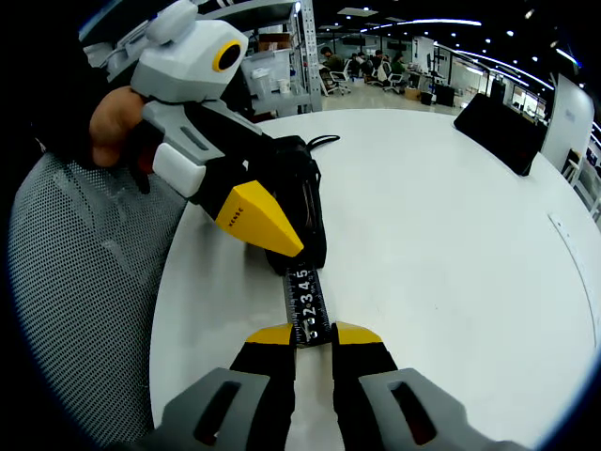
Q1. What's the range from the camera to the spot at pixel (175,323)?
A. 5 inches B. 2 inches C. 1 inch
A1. A.

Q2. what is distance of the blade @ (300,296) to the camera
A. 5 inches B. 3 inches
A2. A.

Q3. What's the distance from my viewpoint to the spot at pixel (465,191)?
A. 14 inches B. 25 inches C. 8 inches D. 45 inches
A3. C.

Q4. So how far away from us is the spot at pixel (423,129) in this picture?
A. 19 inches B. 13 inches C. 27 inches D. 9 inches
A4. B.

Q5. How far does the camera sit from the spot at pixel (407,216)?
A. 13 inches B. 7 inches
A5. B.

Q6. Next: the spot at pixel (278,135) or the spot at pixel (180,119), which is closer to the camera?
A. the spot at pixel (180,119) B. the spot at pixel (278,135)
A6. A.

